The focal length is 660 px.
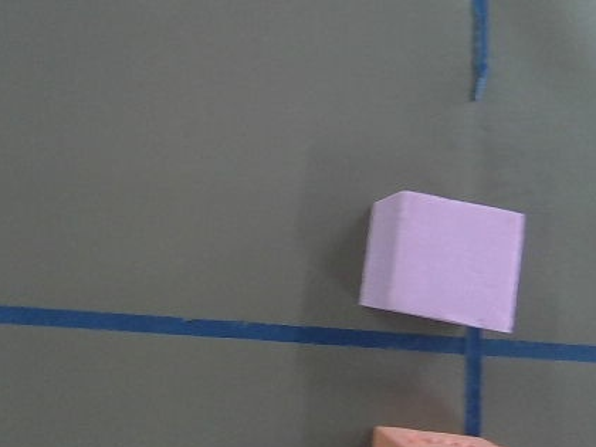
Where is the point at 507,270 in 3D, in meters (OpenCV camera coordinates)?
(0.103, 0.023, 0.331)

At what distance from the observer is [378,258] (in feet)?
1.161

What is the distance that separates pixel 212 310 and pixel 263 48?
0.154m

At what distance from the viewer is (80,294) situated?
0.357 m

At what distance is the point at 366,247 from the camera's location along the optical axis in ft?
1.253

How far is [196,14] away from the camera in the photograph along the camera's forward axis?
0.378m

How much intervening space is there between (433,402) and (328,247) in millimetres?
106

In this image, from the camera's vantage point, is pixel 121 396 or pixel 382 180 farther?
pixel 382 180

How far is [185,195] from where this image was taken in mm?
370

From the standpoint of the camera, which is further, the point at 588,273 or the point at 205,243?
the point at 588,273

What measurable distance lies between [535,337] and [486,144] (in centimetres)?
11.6

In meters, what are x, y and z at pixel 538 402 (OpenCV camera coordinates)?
(0.138, 0.103, 0.389)

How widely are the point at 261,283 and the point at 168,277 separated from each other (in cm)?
5.3

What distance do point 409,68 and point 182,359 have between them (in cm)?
21.4

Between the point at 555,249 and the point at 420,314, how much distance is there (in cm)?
12.3

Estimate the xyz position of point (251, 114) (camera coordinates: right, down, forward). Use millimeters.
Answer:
(-27, -63, 379)

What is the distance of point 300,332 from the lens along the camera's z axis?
1.222 feet

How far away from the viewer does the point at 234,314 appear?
36.8 cm

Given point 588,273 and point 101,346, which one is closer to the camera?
point 101,346

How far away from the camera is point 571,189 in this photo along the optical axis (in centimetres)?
40.3

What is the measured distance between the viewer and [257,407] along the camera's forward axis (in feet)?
1.199
